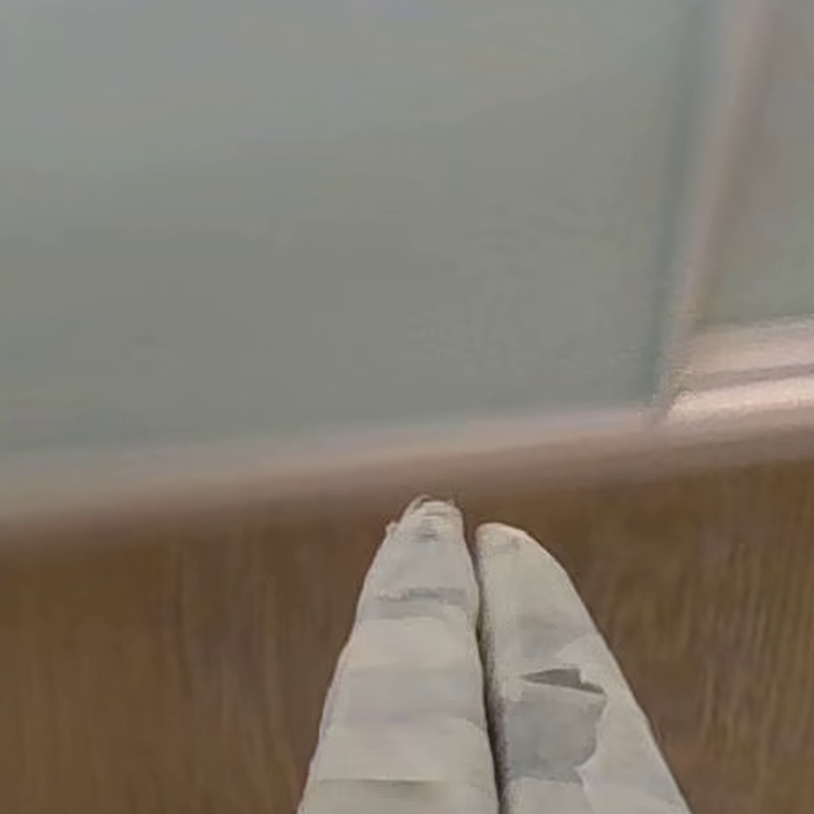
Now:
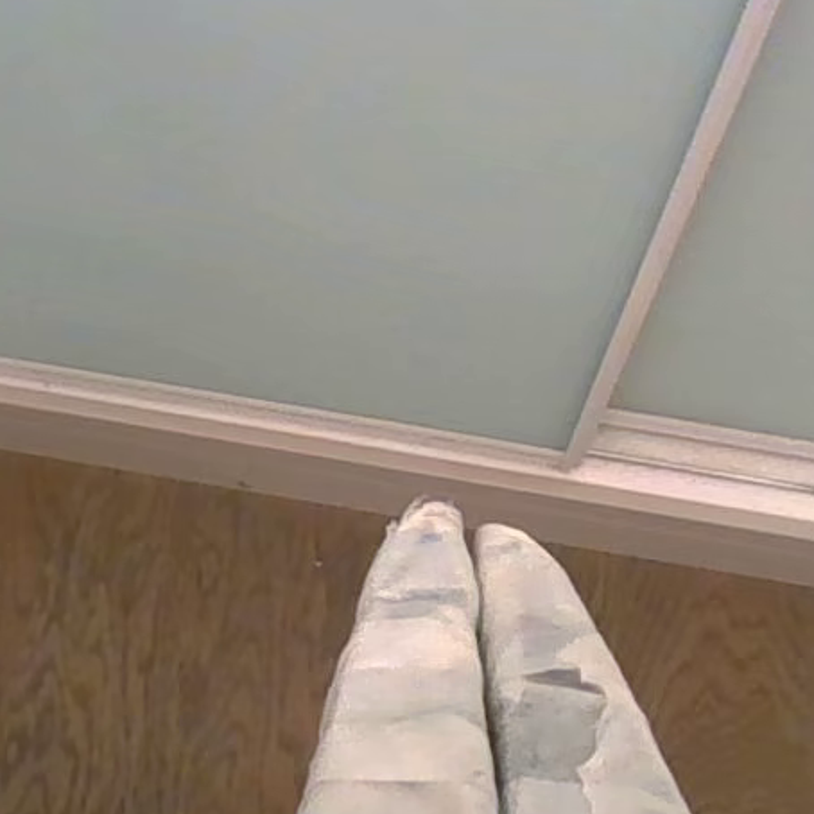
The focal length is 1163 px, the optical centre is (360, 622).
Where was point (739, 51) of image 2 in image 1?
[736, 41]
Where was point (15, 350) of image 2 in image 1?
[64, 454]
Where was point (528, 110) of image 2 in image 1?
[503, 154]
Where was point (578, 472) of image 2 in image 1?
[670, 414]
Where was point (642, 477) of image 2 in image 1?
[752, 395]
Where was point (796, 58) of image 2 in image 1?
[811, 20]
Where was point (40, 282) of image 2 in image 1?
[61, 405]
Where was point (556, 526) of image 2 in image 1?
[667, 463]
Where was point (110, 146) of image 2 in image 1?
[74, 296]
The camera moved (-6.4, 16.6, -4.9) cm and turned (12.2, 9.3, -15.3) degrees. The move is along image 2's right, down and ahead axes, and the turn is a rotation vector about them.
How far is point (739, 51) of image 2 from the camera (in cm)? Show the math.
Match in image 1: (736, 41)
Lens distortion: small
Without the rotation = (736, 41) rotated by (-12.2, -9.3, 15.3) degrees = (612, 420)
Parallax in y = 420 − 51 = 369 px
Pixels from centre = 420 − 622 = -202 px
Depth = (focal length × move down − pixels from centre × move ahead) ÷ parallax = (1163 × 16.6 − (-202) × (-4.9)) ÷ 369 = (19305.8 − 989.8) ÷ 369 = 18316 ÷ 369 = 49.6 cm
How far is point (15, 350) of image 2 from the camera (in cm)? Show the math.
Match in image 1: (64, 454)
Lens distortion: small
Without the rotation = (64, 454) rotated by (-12.2, -9.3, 15.3) degrees = (-115, 597)
Parallax in y = 597 − 350 = 247 px
Pixels from centre = 597 − 622 = -25 px
Depth = (focal length × move down − pixels from centre × move ahead) ÷ parallax = (1163 × 16.6 − (-25) × (-4.9)) ÷ 247 = (19305.8 − 122.5) ÷ 247 = 19183.3 ÷ 247 = 77.7 cm
